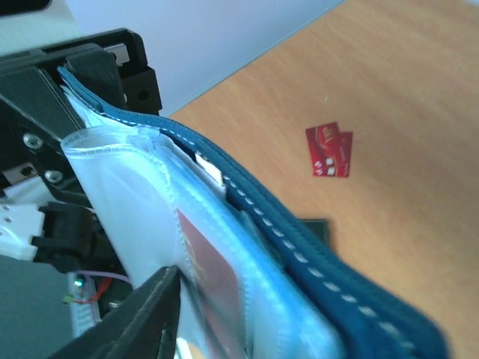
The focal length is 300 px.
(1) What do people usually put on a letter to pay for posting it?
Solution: A postage stamp.
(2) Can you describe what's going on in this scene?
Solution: A black gripper is holding up a pouch-like item with dark blue edging and a clear or pale front, close to the camera. Behind it is a brown wooden surface with some small red cards lying on it. Some mechanical parts and thin wires are visible at the left.
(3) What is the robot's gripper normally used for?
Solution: It is used to grasp, hold and move objects.
(4) Am I right that the red card at (329,150) is wider than 0.03 meters? Yes or no?
Solution: yes
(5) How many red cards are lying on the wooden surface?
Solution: Two, partly overlapping.
